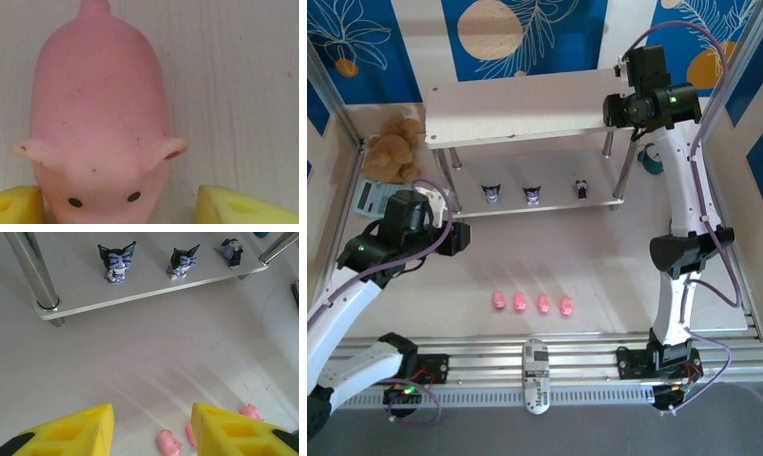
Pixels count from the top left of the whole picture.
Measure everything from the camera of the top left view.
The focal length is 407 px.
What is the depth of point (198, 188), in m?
0.096
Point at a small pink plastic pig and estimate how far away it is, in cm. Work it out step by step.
Location: (96, 113)
Edge pixels: (53, 212), (146, 38)
Size in the image = √((146 - 53)² + (212 - 38)²) = 197 px
Actual size ≈ 4.1 cm
Distance = focal length × actual size / size in the image = 407 × 4.1 / 197 = 8.5 cm
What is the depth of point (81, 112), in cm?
7.7
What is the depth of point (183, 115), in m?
0.104
